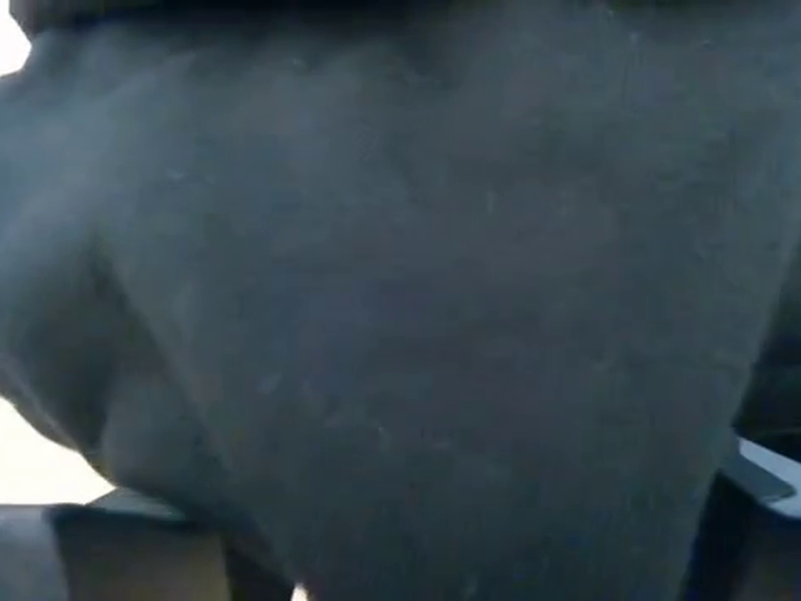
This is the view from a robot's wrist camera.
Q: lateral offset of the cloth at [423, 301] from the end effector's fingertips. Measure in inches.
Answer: 0.3 inches to the left
